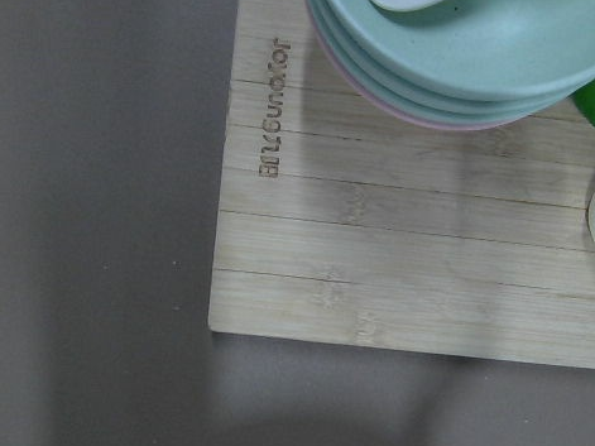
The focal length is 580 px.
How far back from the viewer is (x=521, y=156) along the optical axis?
302 mm

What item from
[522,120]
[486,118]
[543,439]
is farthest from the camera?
[543,439]

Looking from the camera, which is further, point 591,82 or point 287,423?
point 287,423

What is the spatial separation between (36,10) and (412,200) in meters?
0.224

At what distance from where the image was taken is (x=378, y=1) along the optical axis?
0.778 feet

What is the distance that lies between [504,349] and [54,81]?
0.282m

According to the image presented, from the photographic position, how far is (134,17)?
1.061 feet

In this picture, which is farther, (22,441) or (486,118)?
(22,441)

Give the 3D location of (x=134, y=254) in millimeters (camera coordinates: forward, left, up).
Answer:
(327, 89, -18)

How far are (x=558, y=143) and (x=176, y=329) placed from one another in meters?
0.230

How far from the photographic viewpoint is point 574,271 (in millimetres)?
304

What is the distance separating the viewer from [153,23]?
323mm

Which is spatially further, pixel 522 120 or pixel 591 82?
pixel 522 120

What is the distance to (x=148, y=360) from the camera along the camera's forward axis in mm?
329

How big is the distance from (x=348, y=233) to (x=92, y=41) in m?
0.171

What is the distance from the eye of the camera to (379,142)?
30.4 centimetres

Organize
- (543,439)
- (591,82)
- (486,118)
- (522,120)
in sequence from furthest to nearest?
(543,439) → (522,120) → (591,82) → (486,118)

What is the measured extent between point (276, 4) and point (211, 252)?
134 millimetres

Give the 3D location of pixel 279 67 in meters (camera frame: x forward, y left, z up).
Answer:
(0.305, 0.009, 0.080)

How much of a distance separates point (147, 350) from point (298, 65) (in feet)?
0.577

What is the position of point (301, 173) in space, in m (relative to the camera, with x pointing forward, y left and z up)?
(0.306, -0.002, 0.026)

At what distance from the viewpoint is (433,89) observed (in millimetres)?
199

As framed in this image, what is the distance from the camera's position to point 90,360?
33.0 centimetres
